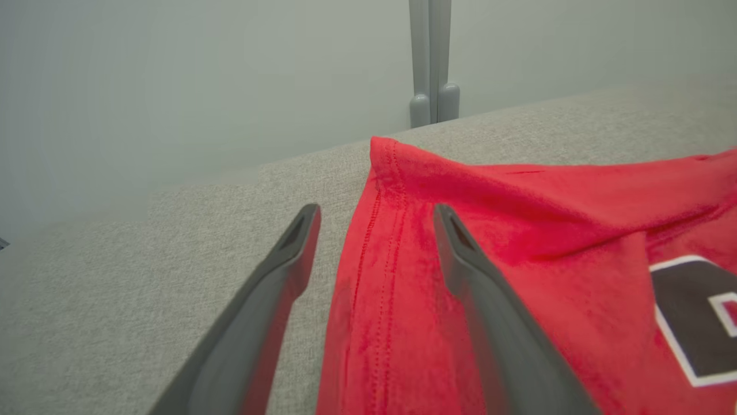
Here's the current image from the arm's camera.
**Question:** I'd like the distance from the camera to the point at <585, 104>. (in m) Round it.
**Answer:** 0.25 m

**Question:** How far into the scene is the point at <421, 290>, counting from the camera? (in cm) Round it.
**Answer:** 13 cm

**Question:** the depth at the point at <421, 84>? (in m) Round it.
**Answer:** 0.52 m

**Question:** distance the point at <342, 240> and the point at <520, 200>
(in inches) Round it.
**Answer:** 4 in

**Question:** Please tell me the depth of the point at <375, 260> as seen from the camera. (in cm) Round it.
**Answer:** 15 cm

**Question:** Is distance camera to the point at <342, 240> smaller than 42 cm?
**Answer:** Yes

